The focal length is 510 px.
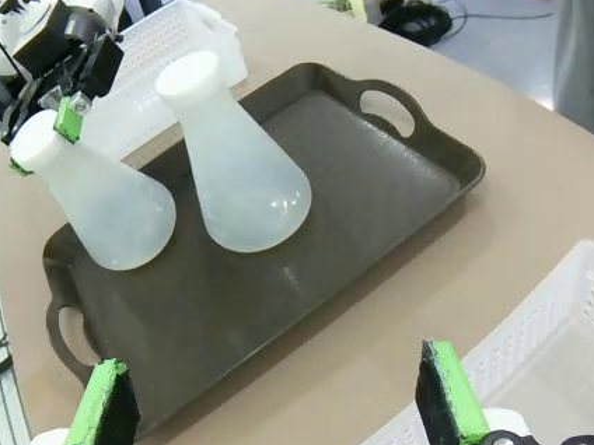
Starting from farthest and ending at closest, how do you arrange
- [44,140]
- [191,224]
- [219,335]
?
[191,224] → [219,335] → [44,140]

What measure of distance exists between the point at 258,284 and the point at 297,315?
0.166 feet

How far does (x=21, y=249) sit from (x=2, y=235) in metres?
0.066

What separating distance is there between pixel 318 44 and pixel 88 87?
37.1cm

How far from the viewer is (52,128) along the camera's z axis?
356 mm

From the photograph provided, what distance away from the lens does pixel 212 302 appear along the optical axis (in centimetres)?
43.5

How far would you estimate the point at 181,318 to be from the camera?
435 millimetres

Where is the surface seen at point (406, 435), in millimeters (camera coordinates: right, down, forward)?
(66, 124, 275)

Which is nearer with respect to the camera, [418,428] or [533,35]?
[418,428]

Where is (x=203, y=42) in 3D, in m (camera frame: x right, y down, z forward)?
(-0.139, -0.276, 0.735)

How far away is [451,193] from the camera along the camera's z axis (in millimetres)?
435

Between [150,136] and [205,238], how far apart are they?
21.5 centimetres

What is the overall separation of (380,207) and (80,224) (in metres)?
0.269

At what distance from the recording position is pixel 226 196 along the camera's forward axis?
406mm

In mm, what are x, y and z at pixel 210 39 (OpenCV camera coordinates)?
(-122, -266, 697)

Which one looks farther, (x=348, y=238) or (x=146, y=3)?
(x=146, y=3)

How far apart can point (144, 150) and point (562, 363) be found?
0.522 m

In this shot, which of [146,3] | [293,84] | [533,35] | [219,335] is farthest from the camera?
[146,3]

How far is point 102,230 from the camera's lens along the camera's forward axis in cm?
43.7

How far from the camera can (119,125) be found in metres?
0.589

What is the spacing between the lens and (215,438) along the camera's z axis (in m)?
0.357

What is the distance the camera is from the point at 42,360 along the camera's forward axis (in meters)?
0.454
